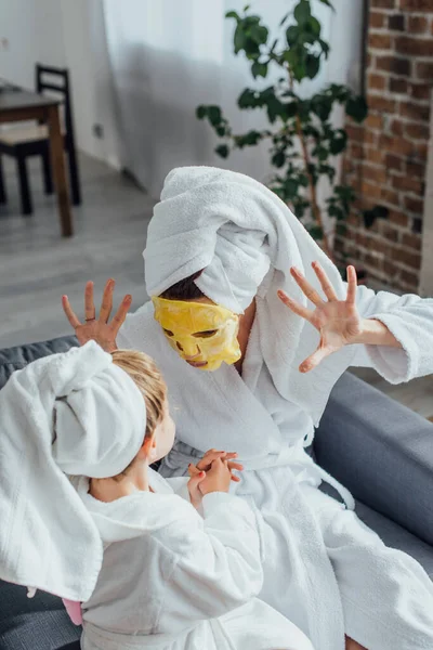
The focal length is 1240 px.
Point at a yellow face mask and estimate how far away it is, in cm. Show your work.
Pixel: (199, 332)
Endpoints: (152, 299), (240, 355)
Size in the image = sqrt((240 - 152)^2 + (355 - 299)^2) = 104 px
Real size ≈ 18.0 cm
Distance = focal length * real size / size in the image = 1240 * 18.0 / 104 = 214.6 cm
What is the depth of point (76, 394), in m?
1.787
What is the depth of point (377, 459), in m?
2.463
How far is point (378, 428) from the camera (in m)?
2.484
